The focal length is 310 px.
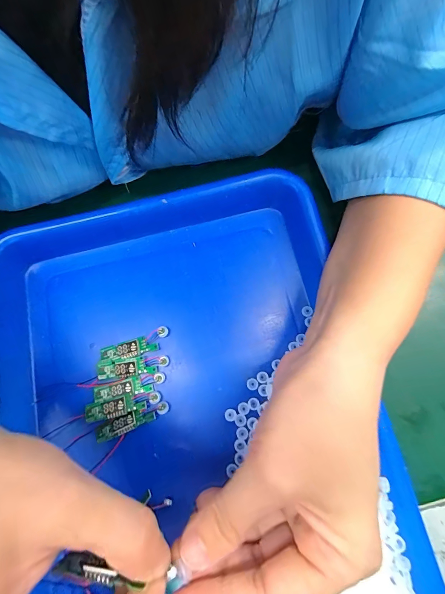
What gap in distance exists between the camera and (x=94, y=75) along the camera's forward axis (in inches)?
6.23

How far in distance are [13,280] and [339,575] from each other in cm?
25.9

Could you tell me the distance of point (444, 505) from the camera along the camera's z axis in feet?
0.669

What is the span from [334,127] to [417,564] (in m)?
0.287

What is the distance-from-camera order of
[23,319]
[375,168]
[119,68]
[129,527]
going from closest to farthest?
[129,527]
[119,68]
[375,168]
[23,319]

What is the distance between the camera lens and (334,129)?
23.0 cm

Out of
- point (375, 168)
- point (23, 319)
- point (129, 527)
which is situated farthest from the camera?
point (23, 319)

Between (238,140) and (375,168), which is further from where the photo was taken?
(238,140)

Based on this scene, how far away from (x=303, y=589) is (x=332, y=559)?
15 mm

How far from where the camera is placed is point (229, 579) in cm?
12.8

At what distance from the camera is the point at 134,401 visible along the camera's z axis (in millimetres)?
216

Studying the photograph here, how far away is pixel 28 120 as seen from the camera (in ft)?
0.547

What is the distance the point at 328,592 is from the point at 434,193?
0.183 meters

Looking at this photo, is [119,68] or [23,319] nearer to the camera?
[119,68]

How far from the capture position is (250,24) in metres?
0.136

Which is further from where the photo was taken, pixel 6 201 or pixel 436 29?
pixel 6 201

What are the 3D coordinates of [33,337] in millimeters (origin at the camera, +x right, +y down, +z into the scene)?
(-144, 30, 235)

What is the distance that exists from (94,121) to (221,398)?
199 millimetres

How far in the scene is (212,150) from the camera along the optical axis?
0.717 feet

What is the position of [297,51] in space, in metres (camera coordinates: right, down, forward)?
(0.039, -0.129, 0.154)

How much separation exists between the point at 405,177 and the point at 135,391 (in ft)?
0.709

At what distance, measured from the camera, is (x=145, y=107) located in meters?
0.173

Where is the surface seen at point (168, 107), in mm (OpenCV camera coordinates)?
(-31, -111, 174)
